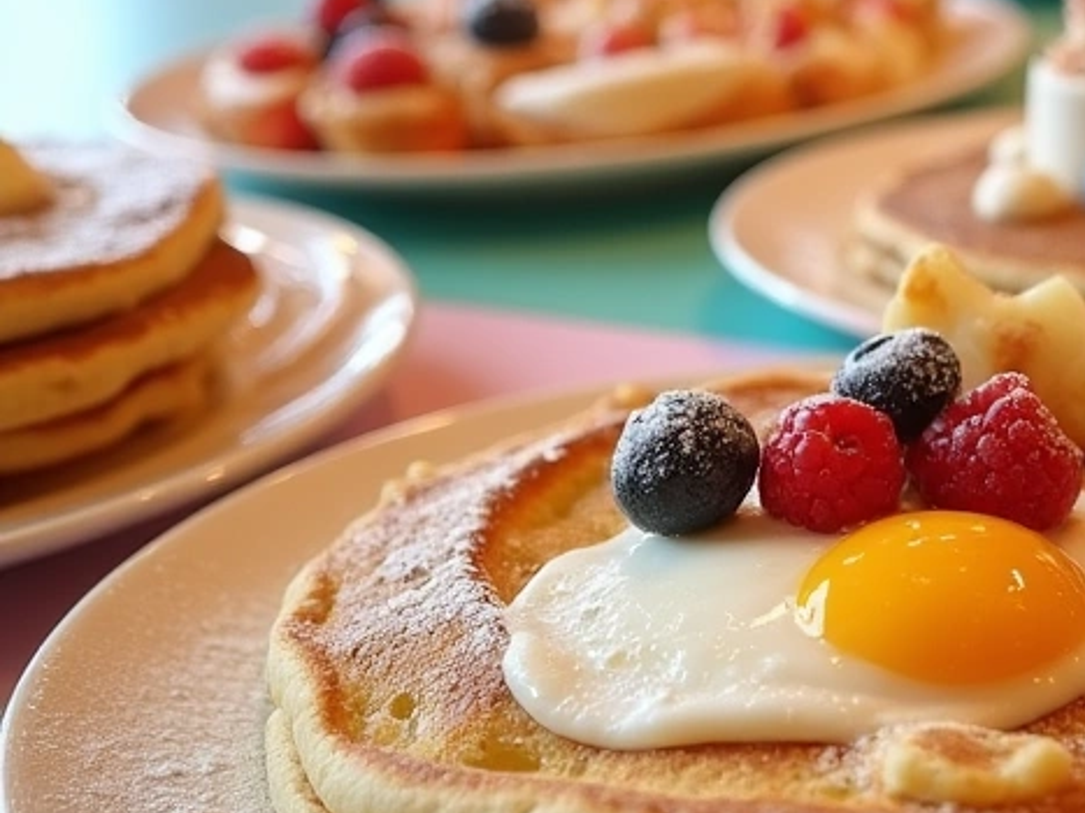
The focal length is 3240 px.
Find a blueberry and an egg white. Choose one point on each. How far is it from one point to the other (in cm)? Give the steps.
Blueberry: at (686, 463), depth ≈ 38.1 cm
Egg white: at (781, 679), depth ≈ 36.0 cm
Gap in the image plane ≈ 2.4 cm
Depth gap = 38.1 - 36.0 = 2.1 cm
Total distance = sqrt(gap in the image plane^2 + depth gap^2) = sqrt(2.4^2 + 2.1^2) = 3.2 cm
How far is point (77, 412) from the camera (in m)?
0.471
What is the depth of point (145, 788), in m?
0.369
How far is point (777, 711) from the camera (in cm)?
35.5
